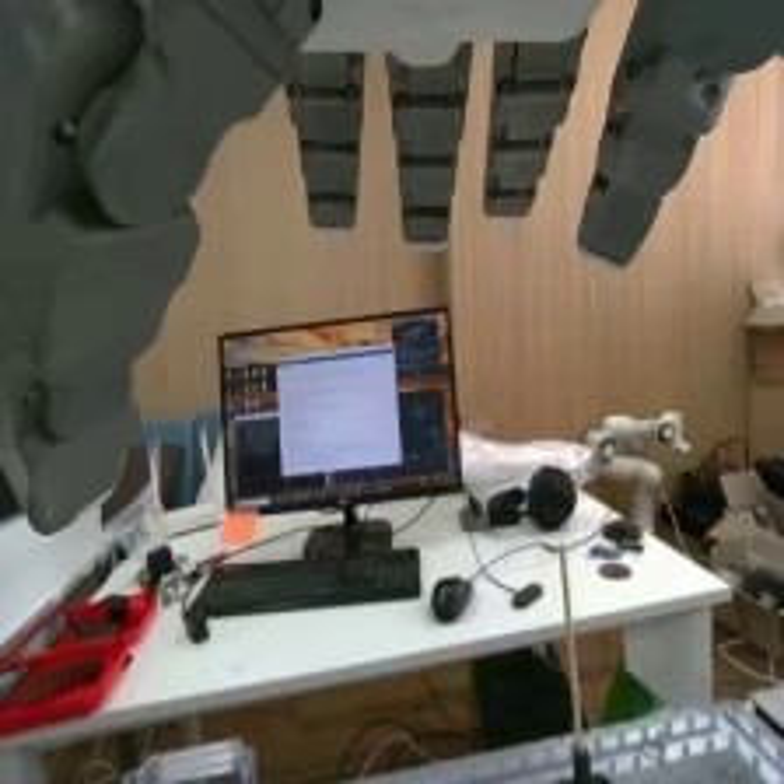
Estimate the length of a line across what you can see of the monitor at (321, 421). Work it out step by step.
Real span ≈ 51.9 cm
Edge pixels: (226, 430), (456, 409)
Apparent span = sqrt((456 - 226)^2 + (430 - 409)^2) = 231 px
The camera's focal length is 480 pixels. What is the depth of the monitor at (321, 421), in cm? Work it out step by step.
Distance from the camera = focal length * real span / apparent span = 480 * 51.9 / 231 = 107.8 cm
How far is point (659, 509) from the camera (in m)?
2.920
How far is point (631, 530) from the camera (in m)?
0.999
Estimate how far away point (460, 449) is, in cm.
106.9
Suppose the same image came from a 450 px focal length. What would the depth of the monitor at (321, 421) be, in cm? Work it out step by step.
Distance from the camera = focal length * real span / apparent span = 450 * 51.9 / 231 = 101.1 cm
